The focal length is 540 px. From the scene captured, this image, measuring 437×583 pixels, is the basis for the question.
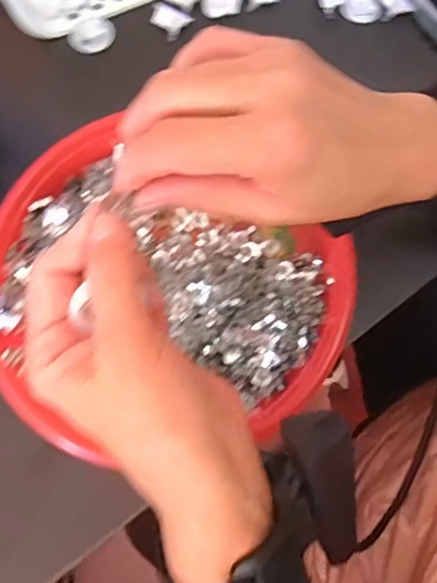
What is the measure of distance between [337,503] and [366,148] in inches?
6.71

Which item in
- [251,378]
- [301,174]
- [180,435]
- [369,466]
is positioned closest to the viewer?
[301,174]

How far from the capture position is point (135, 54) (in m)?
0.451

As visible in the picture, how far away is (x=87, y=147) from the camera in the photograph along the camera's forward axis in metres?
0.376

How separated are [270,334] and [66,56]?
11.46 inches

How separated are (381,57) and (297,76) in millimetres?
319

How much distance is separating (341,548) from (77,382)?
0.166 m

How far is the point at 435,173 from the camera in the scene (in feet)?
0.788

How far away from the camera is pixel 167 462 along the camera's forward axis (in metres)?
0.222

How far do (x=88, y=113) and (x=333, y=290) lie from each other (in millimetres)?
266

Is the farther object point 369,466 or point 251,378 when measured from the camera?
point 369,466

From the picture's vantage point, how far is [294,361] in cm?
35.6

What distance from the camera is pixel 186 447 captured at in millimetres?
221

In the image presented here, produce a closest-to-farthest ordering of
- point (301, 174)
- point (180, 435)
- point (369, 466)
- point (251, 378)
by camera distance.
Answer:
1. point (301, 174)
2. point (180, 435)
3. point (251, 378)
4. point (369, 466)

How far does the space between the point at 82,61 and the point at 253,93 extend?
31.2 cm

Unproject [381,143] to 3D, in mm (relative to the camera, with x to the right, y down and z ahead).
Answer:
(68, -62, 215)

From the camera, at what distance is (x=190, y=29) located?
44.8cm

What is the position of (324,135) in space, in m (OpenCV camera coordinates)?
(0.040, -0.060, 0.197)

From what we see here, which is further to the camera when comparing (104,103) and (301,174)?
(104,103)

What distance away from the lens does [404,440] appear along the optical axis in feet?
1.391

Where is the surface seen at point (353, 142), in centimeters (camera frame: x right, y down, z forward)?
(5.4, -5.9, 20.6)

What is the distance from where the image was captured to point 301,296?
1.227ft
